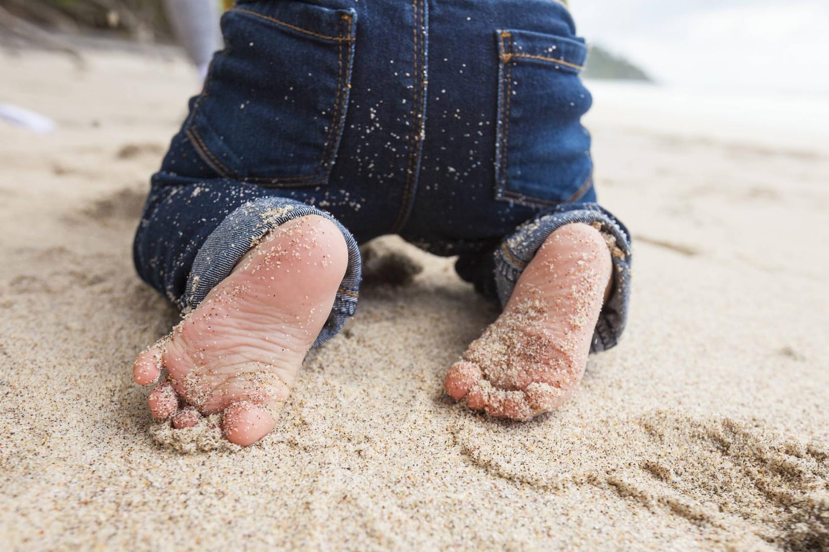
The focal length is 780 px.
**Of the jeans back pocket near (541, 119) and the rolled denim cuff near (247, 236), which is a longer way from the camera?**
jeans back pocket

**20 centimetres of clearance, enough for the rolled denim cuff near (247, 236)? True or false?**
true

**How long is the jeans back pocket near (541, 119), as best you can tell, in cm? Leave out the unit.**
10

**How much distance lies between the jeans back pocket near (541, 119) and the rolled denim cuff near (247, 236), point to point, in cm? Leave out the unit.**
18

